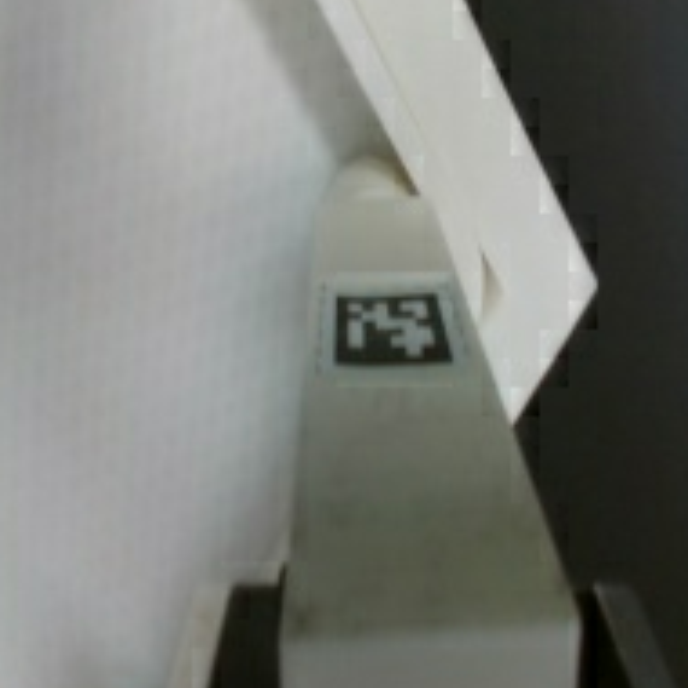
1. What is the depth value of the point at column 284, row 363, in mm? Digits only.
191
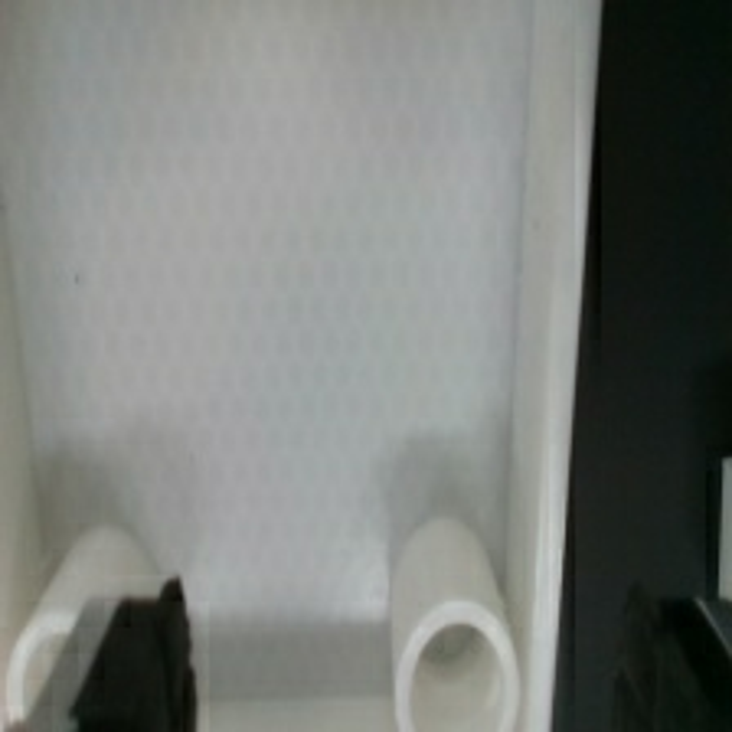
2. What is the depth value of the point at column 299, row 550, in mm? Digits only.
159
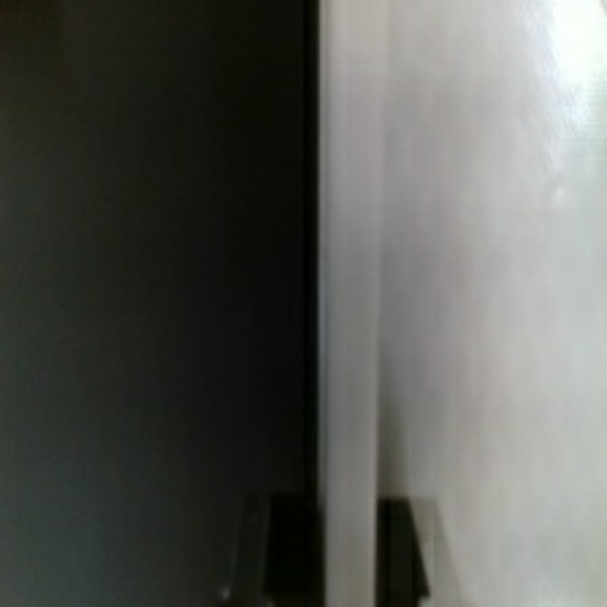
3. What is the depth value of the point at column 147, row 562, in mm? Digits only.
115
